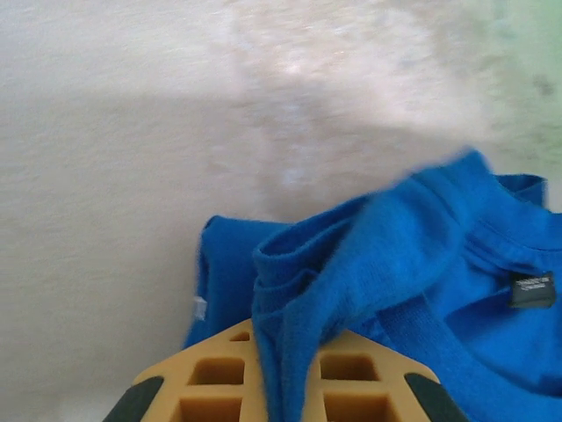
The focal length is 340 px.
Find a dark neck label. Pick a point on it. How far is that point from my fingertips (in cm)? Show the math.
Where the fingertips would meet: pixel (280, 333), depth ≈ 9.4 cm
Dark neck label: pixel (534, 288), depth ≈ 12.1 cm
Forward = object depth - fingertip depth = 12.1 - 9.4 = 2.7 cm
Right of the fingertips ≈ 9.1 cm
Down from the fingertips ≈ -0.6 cm
Total distance = √(forward² + right² + down²) = √(2.7² + 9.1² + (-0.6)²) = 9.5 cm
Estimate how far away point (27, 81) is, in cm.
9.8
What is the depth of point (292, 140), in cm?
14.7
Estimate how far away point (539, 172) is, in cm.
27.5
